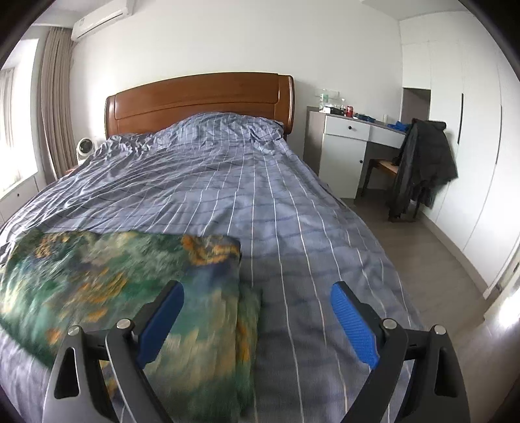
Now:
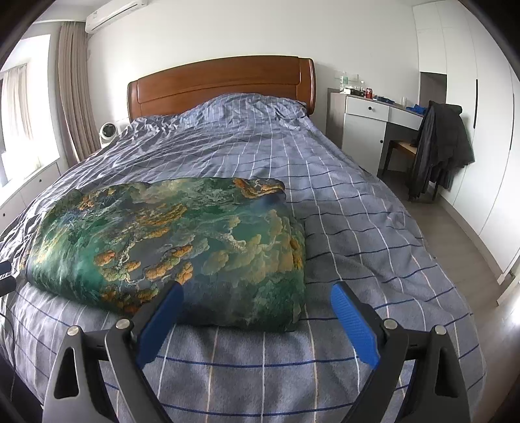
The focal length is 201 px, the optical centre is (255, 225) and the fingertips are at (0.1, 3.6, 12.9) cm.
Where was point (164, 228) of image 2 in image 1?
[102, 308]
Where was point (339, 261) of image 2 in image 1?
[298, 343]
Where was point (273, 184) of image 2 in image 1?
[226, 245]
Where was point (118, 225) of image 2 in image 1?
[63, 294]
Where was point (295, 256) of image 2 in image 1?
[241, 347]
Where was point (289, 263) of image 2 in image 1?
[229, 363]
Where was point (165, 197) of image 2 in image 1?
[111, 258]
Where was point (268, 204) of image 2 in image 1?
[214, 279]
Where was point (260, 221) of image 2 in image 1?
[200, 309]
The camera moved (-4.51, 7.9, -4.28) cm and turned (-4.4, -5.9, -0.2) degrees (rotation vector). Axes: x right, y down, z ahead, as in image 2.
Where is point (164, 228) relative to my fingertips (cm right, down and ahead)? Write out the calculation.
In image 1: (102, 308)
Lens distortion: too large to triangulate
Estimated depth ≈ 24.4 cm
Right of the camera ≈ -11.9 cm
Down from the camera ≈ 0.4 cm
Offset = (right, down, depth) − fingertips = (-11.9, 0.4, 24.4) − (0.1, 3.6, 12.9) = (-12.0, -3.2, 11.5) cm
If I closed now, would that point be between the fingertips? no
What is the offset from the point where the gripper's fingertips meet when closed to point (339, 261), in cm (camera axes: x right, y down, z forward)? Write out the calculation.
In image 1: (298, 343)
Lens distortion: too large to triangulate
Estimated depth ≈ 27.1 cm
Right of the camera ≈ 12.4 cm
Down from the camera ≈ 5.3 cm
Offset = (right, down, depth) − fingertips = (12.4, 5.3, 27.1) − (0.1, 3.6, 12.9) = (12.3, 1.7, 14.2) cm
If I closed now, would that point be between the fingertips? no
